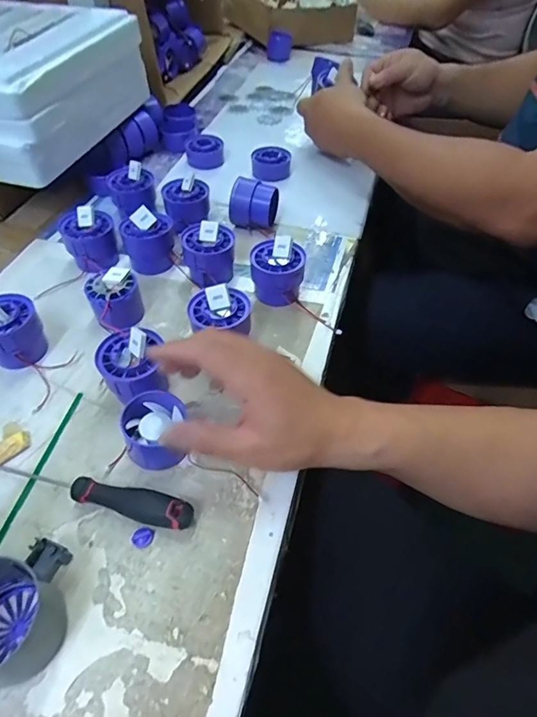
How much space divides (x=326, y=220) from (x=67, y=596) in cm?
47.5

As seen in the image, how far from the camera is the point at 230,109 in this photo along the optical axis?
0.789 meters

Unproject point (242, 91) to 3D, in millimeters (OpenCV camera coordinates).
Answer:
(-49, -505, 841)

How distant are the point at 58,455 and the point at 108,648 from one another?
14.9cm

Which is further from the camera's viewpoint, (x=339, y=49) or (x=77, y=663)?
(x=339, y=49)

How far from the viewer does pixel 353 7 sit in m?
0.979

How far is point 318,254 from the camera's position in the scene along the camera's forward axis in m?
0.523

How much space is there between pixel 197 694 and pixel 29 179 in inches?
20.49

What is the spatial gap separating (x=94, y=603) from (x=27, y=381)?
0.687 feet

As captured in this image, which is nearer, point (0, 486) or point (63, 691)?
point (63, 691)

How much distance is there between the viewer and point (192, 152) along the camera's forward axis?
0.646 m

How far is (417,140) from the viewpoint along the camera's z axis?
517mm

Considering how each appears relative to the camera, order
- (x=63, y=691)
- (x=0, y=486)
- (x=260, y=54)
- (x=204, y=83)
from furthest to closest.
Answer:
(x=260, y=54)
(x=204, y=83)
(x=0, y=486)
(x=63, y=691)

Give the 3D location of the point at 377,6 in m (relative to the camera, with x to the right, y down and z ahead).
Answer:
(0.304, -0.980, 1.238)

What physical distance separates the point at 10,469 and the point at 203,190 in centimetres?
36.7

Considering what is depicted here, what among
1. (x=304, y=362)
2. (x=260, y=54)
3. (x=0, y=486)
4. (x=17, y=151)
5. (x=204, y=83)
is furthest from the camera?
(x=260, y=54)

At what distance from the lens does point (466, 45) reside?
1.295 meters

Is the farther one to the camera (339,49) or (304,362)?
(339,49)

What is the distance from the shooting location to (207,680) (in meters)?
0.264

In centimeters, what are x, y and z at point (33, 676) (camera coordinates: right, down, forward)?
(-13.9, 18.7, 26.2)

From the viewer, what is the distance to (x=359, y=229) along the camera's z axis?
55.8 centimetres

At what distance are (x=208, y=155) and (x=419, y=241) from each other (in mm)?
372

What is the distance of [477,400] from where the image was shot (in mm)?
806
